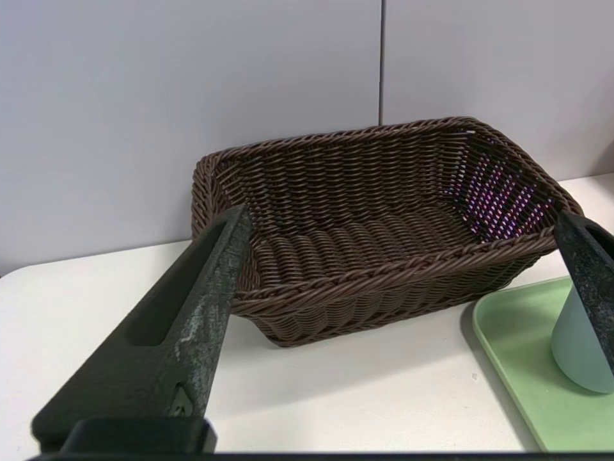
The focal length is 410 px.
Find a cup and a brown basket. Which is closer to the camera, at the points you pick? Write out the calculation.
Cup: pixel (578, 354), depth: about 29.7 cm
Brown basket: pixel (405, 212), depth: about 46.9 cm
Compare the depths: 29.7 < 46.9
Answer: cup
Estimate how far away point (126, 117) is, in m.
0.351
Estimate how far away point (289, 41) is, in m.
0.347
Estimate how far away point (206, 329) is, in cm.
8.7
